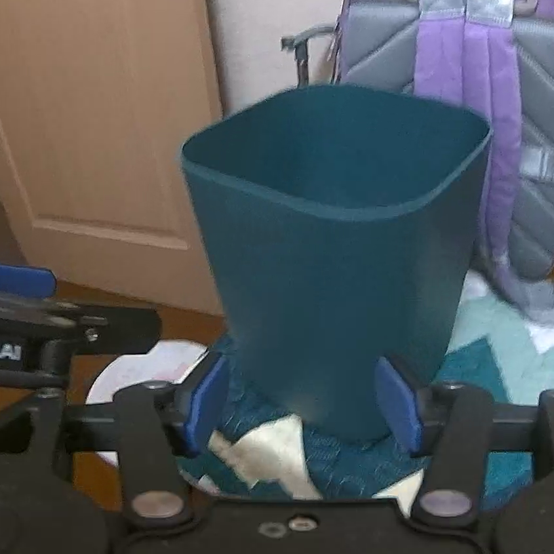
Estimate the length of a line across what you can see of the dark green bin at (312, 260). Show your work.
Physical size: about 34.6 cm
Opposite edges: (289, 411), (348, 85)
Apparent size = sqrt((348 - 289)^2 + (411 - 85)^2) = 331 px
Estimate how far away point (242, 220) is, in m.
0.35
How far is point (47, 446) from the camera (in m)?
0.07
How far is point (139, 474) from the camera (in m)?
0.06
